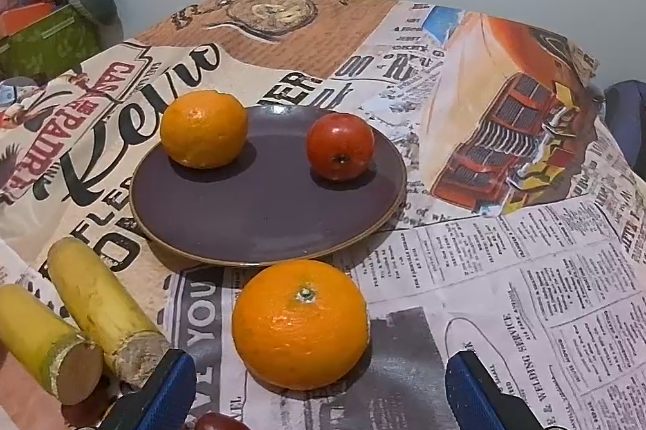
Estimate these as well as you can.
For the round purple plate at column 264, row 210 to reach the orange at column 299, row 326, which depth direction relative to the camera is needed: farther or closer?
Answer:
Closer
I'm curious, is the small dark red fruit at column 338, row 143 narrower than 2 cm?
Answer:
No
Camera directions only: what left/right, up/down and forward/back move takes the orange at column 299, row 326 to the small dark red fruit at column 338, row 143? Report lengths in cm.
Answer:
2.1 cm right / 10.4 cm up / 9.1 cm forward
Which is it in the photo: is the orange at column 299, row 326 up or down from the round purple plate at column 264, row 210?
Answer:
Down
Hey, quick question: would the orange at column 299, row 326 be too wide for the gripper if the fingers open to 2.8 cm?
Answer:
Yes
